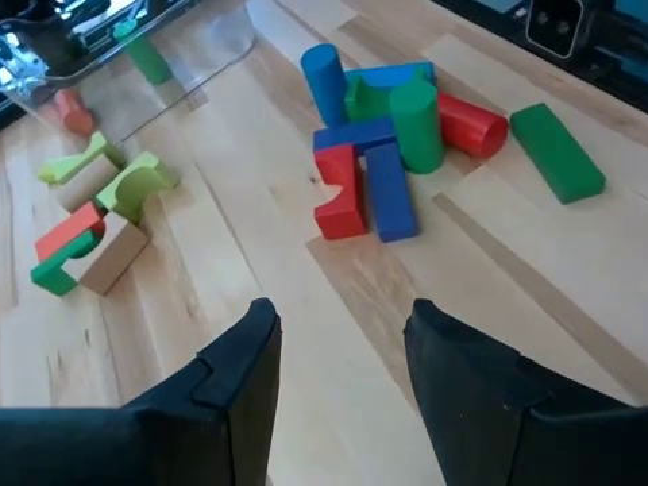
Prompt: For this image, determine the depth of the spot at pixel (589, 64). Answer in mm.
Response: approx. 320 millimeters

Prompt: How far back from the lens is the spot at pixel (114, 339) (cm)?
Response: approx. 32 centimeters

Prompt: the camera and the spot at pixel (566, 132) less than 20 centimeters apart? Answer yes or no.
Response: no

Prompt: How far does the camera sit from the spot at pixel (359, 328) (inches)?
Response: approx. 11 inches

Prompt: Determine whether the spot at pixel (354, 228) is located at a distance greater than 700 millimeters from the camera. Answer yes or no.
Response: no

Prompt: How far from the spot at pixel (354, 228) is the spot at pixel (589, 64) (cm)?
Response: approx. 21 centimeters

